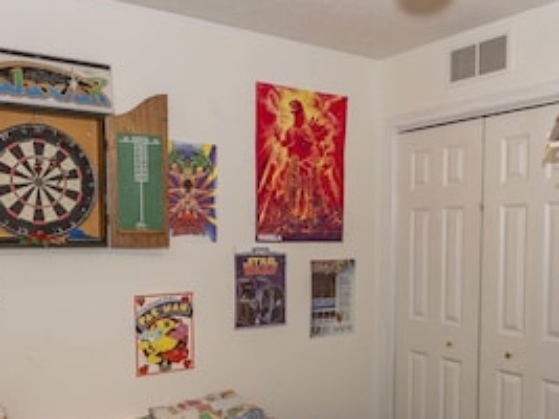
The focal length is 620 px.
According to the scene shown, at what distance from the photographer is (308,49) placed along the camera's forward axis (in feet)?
10.8

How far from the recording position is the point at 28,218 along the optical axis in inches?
101

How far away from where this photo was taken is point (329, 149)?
3312 millimetres

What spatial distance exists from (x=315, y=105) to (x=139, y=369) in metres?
1.57

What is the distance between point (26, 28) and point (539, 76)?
2074 millimetres

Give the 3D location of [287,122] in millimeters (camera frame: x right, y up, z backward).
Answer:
(55, 422, -3196)

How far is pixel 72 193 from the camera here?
2.65 metres

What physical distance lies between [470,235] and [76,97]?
6.08 ft

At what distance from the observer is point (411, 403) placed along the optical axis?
3.26 meters

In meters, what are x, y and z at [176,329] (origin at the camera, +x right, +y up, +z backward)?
(-0.46, -0.56, -2.87)

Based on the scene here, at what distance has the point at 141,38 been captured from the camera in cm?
285

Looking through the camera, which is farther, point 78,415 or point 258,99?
point 258,99

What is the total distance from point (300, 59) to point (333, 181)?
0.63 meters

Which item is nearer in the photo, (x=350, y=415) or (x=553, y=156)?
(x=553, y=156)

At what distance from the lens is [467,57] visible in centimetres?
295

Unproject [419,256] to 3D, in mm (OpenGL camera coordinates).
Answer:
(759, -257, -3257)

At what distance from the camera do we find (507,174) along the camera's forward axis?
2773mm

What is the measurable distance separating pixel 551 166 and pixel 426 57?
950 millimetres

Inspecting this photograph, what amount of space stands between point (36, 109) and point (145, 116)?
43 cm

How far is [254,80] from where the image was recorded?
3.12m

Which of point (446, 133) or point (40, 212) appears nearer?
point (40, 212)
